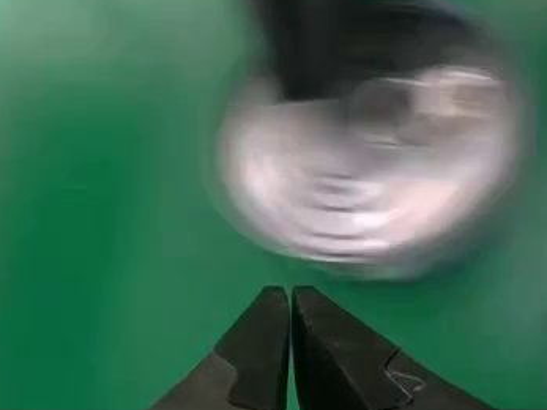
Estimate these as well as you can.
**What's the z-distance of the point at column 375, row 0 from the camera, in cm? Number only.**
15.5

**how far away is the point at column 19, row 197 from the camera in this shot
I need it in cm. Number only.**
23.3

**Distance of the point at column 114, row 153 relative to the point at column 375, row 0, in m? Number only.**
0.125

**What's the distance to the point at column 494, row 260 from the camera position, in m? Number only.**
0.151

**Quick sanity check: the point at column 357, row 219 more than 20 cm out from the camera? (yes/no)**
No

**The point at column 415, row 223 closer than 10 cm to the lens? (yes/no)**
No

